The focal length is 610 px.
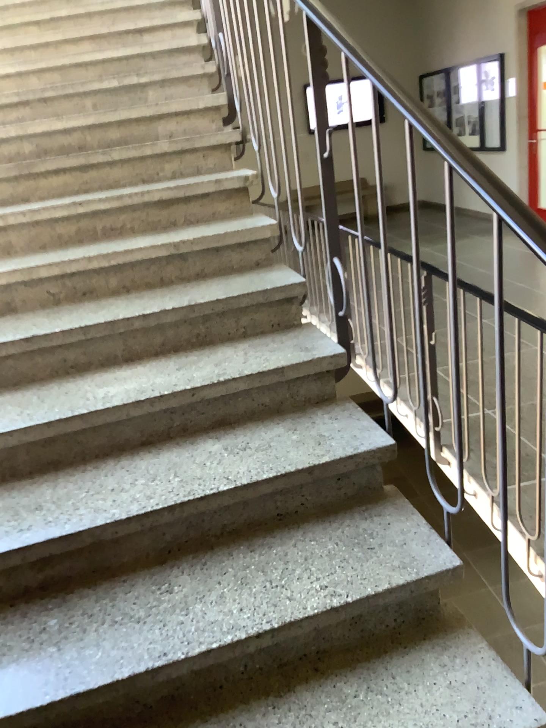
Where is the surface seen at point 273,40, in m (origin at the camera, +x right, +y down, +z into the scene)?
(0.00, -1.00, 1.93)

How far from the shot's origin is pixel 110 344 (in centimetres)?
193

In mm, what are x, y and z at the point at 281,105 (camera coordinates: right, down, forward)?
(32, -804, 1957)

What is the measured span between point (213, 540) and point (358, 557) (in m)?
0.37

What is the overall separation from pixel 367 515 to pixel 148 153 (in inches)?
73.4

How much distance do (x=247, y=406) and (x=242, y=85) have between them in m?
1.43

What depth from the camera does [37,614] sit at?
138 centimetres

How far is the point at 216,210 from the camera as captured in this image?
2451mm

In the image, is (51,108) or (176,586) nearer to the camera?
(176,586)

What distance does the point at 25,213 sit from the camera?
235cm

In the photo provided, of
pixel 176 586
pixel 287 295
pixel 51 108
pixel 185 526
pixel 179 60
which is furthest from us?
pixel 179 60

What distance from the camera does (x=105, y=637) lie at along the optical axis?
1.29 meters

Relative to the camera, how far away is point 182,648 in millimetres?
1237

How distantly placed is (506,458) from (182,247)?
143 cm

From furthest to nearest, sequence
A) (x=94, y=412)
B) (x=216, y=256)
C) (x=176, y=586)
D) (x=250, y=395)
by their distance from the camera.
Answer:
(x=216, y=256) → (x=250, y=395) → (x=94, y=412) → (x=176, y=586)

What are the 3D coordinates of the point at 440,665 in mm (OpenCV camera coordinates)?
(357, 654, 1289)

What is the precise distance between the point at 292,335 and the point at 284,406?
30 cm

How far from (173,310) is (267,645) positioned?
3.45 ft

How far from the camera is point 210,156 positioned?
2672 mm

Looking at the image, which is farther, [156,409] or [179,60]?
[179,60]

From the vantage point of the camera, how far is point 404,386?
10.7 feet

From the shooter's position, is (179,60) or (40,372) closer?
(40,372)

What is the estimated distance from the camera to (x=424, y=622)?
139cm
